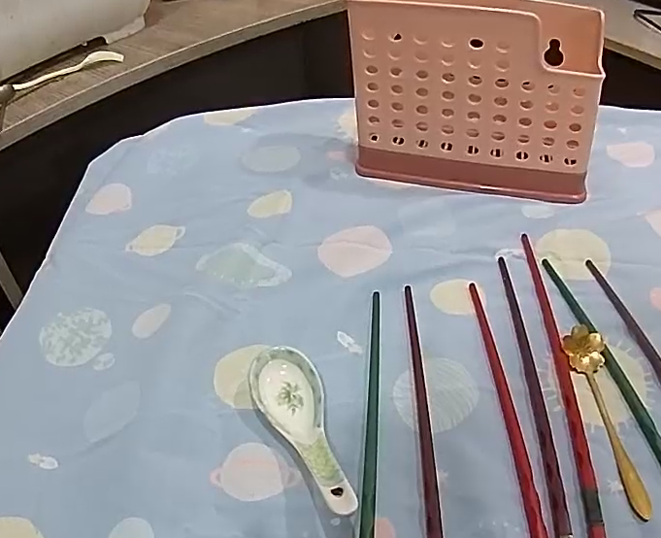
100 centimeters — is the spot at (x=33, y=42) closer than that to the camera? Answer yes or no.
=> yes
Estimate how far from the lens the spot at (x=552, y=439) is. Use a full sentence.
=> The distance from the camera to the spot at (x=552, y=439) is 28.7 centimeters.
i need the depth for the spot at (x=156, y=251)
Use a full sentence.
=> The camera is separated from the spot at (x=156, y=251) by 42.8 centimeters.
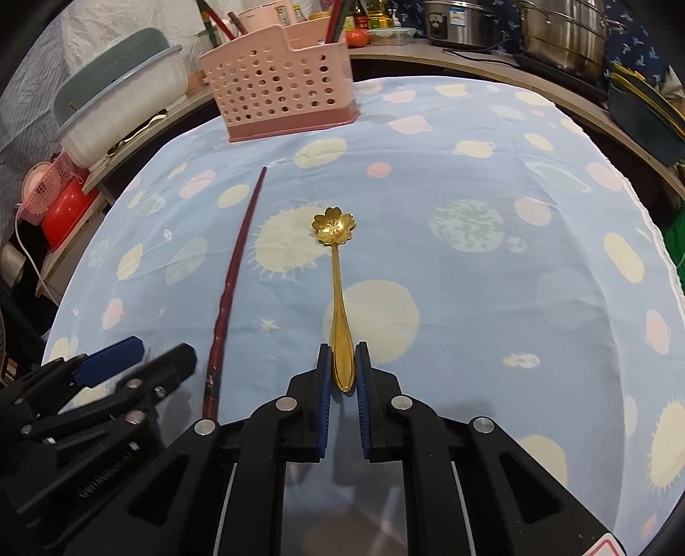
23 centimeters — is the spot at (x=548, y=393) closer than that to the camera? Answer yes or no.
=> yes
Estimate how far from the lens the spot at (x=272, y=374) is. Use a full sentence.
=> The distance from the camera to the spot at (x=272, y=374) is 13.2 centimeters.
i need the depth for the spot at (x=358, y=448)
Use a full sentence.
=> The camera is separated from the spot at (x=358, y=448) by 10.5 centimeters.
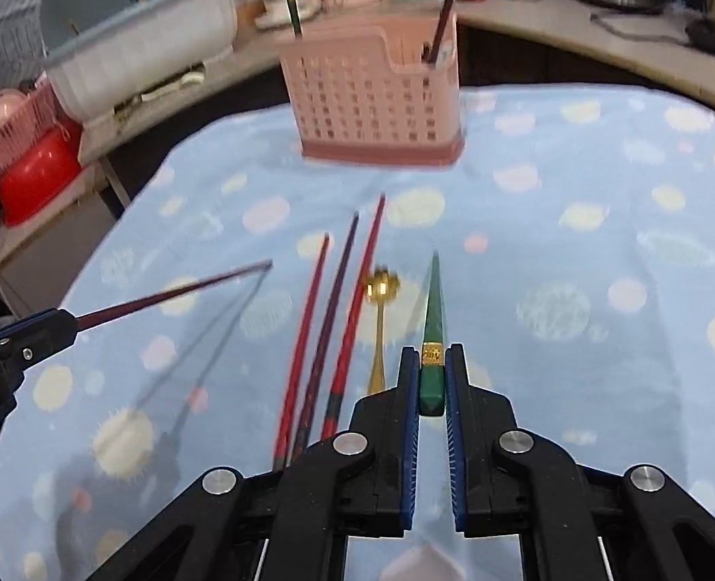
11 centimeters — is the spot at (x=502, y=465) closer than that to the camera? Answer yes or no.
=> yes
Estimate how far from the lens the spot at (x=510, y=550) is. Use a full sentence.
=> The distance from the camera to the spot at (x=510, y=550) is 18.2 centimeters.
i need the depth for the spot at (x=303, y=517)
Use a full sentence.
=> The camera is separated from the spot at (x=303, y=517) by 6.0 centimeters.
